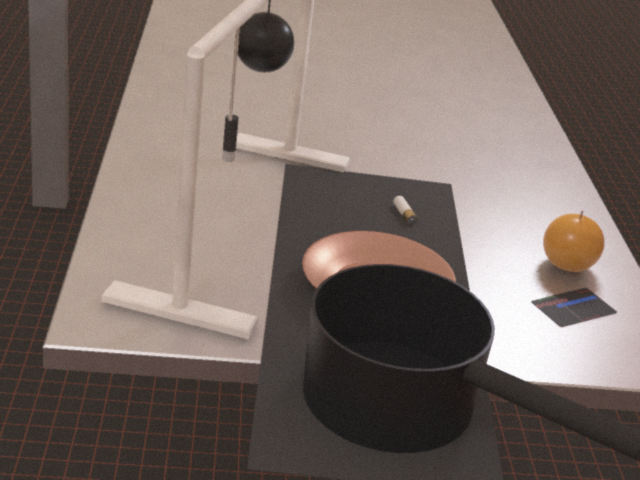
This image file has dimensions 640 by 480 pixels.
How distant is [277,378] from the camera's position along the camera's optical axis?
3.329 feet

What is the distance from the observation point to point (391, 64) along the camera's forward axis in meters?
1.788

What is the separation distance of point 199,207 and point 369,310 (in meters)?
0.320

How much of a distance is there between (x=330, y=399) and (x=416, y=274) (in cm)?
16.8

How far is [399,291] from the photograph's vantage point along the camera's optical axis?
41.35 inches

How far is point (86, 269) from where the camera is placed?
3.737 ft

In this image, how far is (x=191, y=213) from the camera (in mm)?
1022

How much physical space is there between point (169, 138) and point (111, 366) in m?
0.485

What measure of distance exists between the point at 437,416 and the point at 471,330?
0.387 feet

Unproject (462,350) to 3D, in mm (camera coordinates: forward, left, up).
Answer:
(1033, -140, -108)

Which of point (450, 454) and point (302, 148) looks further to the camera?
point (302, 148)

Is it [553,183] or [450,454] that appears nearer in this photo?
[450,454]

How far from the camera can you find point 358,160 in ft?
4.764

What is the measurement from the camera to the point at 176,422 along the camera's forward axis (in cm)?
190.9

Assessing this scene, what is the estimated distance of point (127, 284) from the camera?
3.617 feet

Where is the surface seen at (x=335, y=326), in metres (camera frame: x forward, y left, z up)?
(1.046, -0.015, -0.086)

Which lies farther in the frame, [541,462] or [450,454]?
[541,462]
